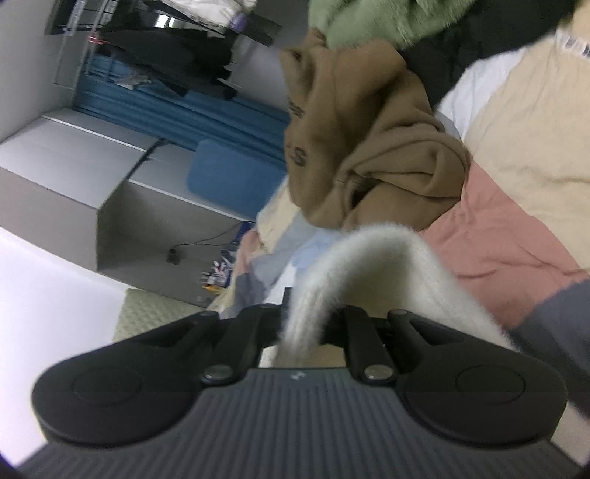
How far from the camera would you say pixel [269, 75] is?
215.4 centimeters
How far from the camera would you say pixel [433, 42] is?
28.6 centimeters
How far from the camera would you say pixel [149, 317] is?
128.2 centimeters
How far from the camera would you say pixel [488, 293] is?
20.3 centimeters
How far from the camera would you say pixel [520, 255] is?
18.1 centimeters
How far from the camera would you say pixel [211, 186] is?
172.2 centimeters
